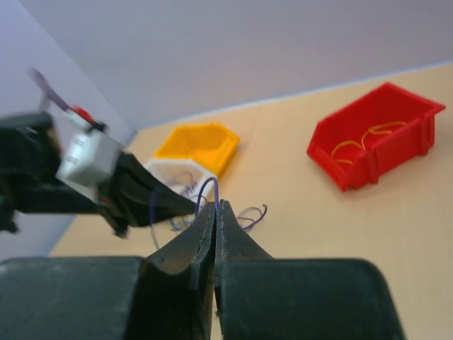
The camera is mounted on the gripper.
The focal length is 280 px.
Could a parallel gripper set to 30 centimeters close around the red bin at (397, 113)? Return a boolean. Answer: true
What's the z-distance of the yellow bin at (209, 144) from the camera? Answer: about 68.4 centimeters
